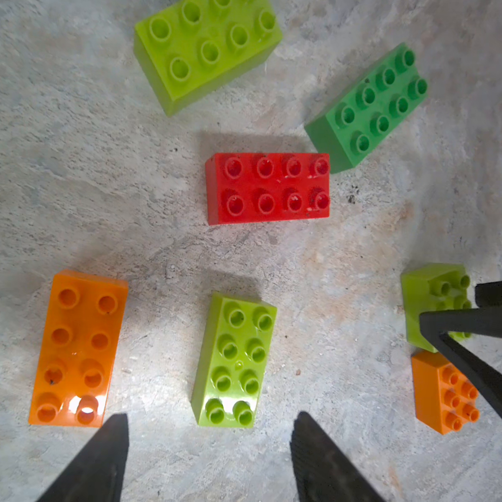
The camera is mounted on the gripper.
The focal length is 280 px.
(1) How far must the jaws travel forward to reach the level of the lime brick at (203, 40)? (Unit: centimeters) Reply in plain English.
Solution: 8.9 cm along the approach axis.
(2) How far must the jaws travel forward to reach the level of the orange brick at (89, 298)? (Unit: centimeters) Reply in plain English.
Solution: 3.9 cm along the approach axis.
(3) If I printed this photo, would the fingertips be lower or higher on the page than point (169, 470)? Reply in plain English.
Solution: In the photo, the fingertips appear higher than point (169, 470).
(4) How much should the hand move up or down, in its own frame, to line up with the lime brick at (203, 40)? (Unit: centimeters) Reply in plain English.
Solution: The gripper should go 11.4 cm up.
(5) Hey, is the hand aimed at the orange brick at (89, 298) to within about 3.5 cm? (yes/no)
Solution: No
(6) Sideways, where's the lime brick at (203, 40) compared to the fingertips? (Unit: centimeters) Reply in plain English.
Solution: Around 0.3 cm left.
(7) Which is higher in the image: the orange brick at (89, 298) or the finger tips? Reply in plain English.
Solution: The orange brick at (89, 298) is higher in the image.
